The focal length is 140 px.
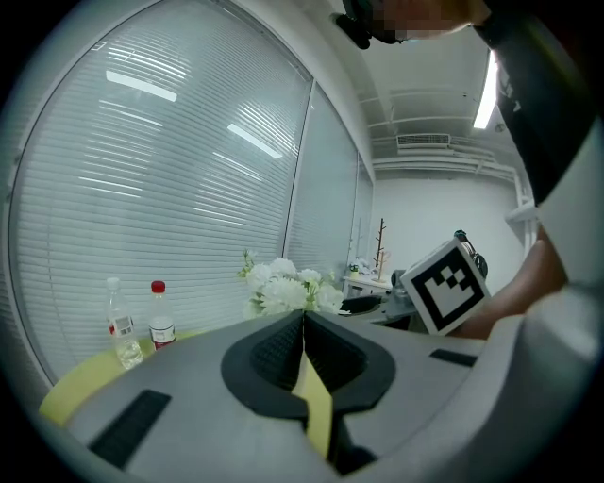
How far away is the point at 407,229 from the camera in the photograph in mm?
2242

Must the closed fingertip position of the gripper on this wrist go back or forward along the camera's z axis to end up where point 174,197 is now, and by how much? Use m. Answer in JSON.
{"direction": "forward", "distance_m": 0.241}

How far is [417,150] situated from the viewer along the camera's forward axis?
1.77m

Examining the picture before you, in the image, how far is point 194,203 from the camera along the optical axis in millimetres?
408

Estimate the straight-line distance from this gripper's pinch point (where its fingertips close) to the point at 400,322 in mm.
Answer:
97

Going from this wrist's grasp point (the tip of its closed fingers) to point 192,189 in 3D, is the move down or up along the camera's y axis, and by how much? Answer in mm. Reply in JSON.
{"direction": "up", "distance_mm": 223}

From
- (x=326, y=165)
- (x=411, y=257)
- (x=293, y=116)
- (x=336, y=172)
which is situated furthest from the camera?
(x=411, y=257)

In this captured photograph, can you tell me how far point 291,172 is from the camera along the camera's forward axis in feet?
2.45

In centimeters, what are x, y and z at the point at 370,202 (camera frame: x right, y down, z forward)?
(124.1, -68.1, 241.0)

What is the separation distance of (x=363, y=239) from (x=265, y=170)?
6.521 ft

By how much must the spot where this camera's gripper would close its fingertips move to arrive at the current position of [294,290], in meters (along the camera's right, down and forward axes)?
(-0.017, 0.008, 0.057)

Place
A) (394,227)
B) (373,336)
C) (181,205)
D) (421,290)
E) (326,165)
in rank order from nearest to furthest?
(373,336)
(421,290)
(181,205)
(326,165)
(394,227)

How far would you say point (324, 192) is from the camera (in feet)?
3.44

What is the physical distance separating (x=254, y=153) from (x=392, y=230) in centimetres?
263.1

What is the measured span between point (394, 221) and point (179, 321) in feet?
9.91

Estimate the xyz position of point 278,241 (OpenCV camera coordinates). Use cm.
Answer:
(-12.4, 1.3, 74.2)

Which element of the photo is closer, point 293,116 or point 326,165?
point 293,116

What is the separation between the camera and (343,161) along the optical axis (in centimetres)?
128.7

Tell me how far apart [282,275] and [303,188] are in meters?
0.74

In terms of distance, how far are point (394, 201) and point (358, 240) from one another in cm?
134.1

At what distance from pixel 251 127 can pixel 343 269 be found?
1486 millimetres

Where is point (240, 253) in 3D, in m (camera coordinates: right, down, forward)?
(-0.264, 0.058, 0.574)

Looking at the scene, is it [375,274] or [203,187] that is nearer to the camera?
[203,187]

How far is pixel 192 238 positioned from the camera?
1.368 ft

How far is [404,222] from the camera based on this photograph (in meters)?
2.29

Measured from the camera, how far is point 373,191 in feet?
8.39

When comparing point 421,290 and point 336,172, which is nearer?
point 421,290
